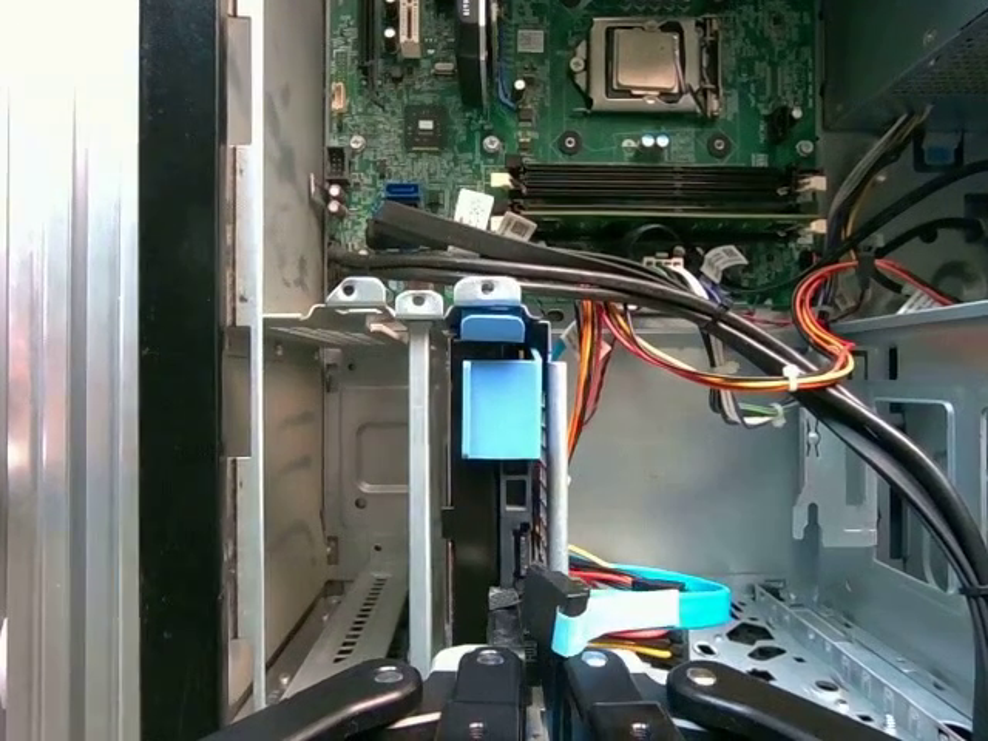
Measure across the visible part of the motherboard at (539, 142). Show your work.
Actual size ≈ 24.4 cm
Edge pixels: (328, 142), (817, 142)
Apparent size = 817 − 328 = 489 px
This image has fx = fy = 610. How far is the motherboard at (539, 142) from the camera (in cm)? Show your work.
Depth = focal length × actual size ÷ apparent size = 610 × 24.4 ÷ 489 = 30.4 cm
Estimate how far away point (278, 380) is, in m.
0.24
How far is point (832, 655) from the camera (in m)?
0.24
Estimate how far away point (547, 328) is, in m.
0.17
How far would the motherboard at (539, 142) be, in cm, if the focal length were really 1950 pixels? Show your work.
Depth = focal length × actual size ÷ apparent size = 1950 × 24.4 ÷ 489 = 97.3 cm
